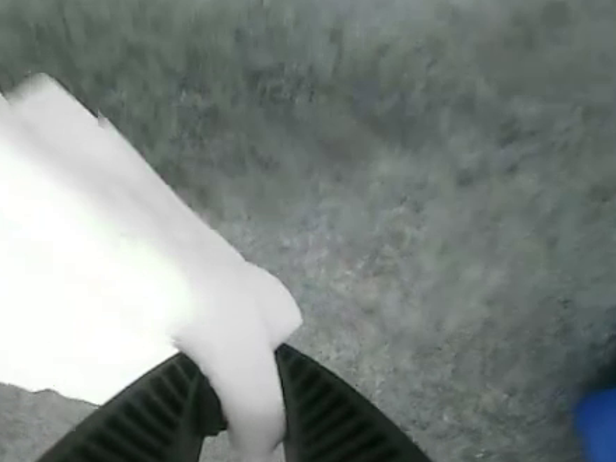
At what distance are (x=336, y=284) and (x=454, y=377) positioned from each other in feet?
0.20

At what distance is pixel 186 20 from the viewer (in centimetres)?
23.9

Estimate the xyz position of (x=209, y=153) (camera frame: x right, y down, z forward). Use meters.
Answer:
(-0.038, -0.030, 0.245)

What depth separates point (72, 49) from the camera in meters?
0.24

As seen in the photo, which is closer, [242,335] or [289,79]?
[242,335]

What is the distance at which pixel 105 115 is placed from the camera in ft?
0.80

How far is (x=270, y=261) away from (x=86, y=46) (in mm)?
107

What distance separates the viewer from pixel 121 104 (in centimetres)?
24.2

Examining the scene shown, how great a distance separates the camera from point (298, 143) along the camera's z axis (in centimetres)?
24.6

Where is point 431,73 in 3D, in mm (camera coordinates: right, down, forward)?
(47, -60, 244)

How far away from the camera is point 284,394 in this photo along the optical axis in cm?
12.0

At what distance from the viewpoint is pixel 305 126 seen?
0.804 feet

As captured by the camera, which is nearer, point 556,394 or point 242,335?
point 242,335

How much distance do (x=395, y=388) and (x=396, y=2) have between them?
5.96 inches

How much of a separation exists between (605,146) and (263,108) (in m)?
0.13

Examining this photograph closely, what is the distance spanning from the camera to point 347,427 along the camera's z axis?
0.10 metres

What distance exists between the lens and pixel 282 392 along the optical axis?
0.12 meters

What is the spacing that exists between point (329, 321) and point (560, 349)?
0.311ft

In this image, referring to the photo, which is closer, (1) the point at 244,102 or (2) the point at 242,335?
(2) the point at 242,335

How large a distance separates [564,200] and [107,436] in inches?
8.18

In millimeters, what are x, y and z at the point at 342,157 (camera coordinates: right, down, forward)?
(13, -29, 247)
